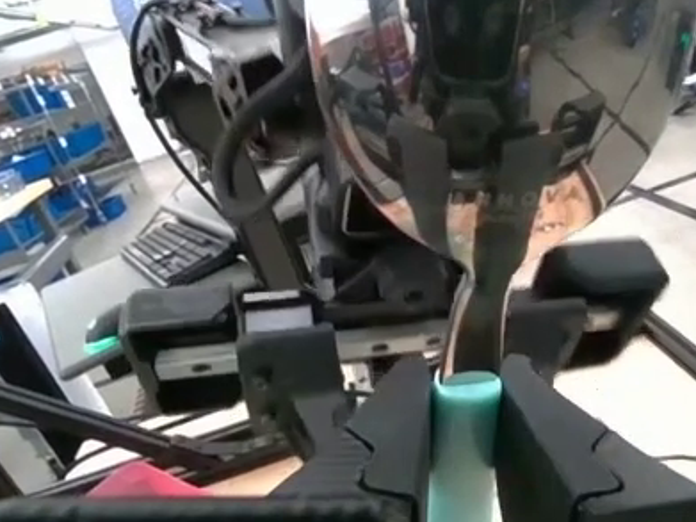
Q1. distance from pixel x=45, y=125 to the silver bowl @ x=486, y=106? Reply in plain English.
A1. distance from pixel x=45, y=125 to the silver bowl @ x=486, y=106 is roughly 529.6 cm

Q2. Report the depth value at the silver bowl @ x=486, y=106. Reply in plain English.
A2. The z-distance from the camera to the silver bowl @ x=486, y=106 is 8.2 cm.

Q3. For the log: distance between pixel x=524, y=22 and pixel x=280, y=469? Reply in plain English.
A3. Going straight from pixel x=524, y=22 to pixel x=280, y=469 covers 61.2 cm.

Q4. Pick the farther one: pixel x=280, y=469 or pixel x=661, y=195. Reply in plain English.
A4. Comparing pixel x=280, y=469 with pixel x=661, y=195, the object at greater depth is pixel x=661, y=195.

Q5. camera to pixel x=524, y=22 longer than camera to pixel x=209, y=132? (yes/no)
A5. No

